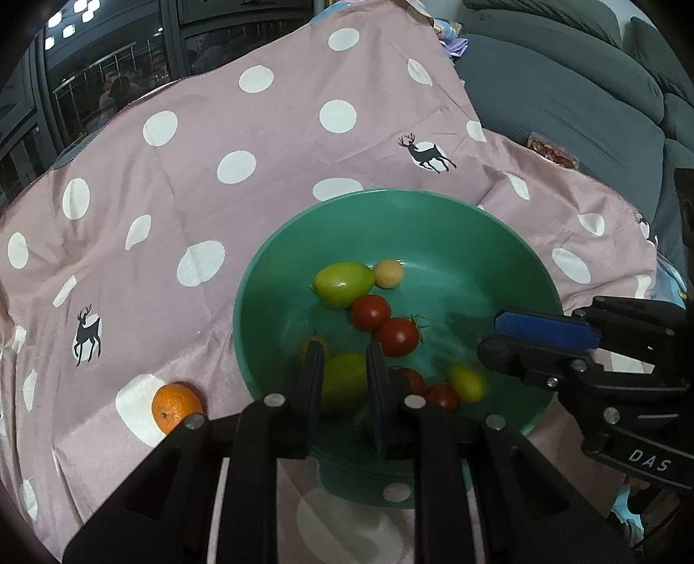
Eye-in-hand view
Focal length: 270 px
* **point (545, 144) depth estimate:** 378 mm
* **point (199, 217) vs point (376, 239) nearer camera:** point (376, 239)
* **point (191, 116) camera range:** 347 mm
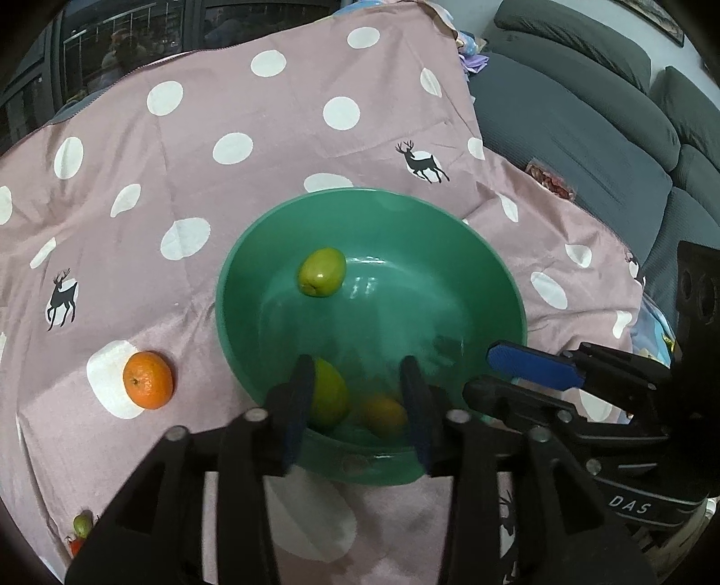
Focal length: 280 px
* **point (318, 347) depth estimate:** 218 mm
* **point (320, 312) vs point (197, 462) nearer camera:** point (197, 462)
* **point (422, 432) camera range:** 76 mm
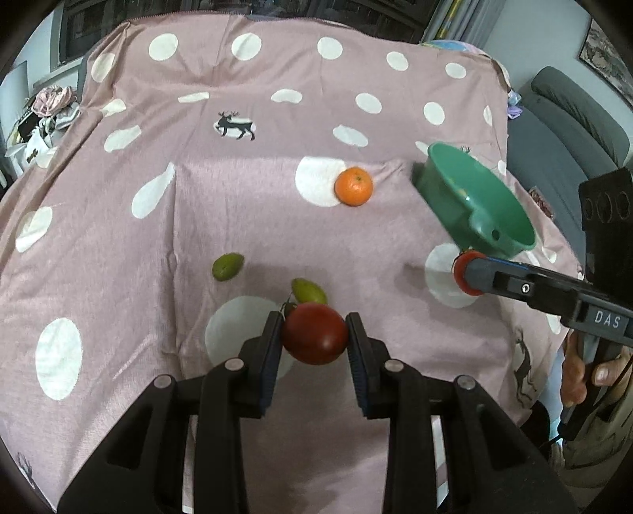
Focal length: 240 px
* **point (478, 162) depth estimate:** 328 mm
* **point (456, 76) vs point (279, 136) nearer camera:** point (279, 136)
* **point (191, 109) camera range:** 330 mm
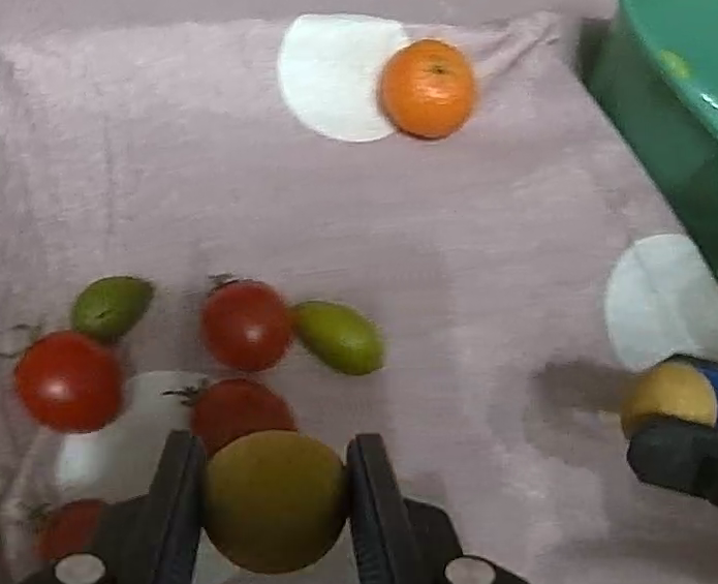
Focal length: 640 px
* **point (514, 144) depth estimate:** 285 mm
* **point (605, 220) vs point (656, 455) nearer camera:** point (656, 455)
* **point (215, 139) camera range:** 250 mm
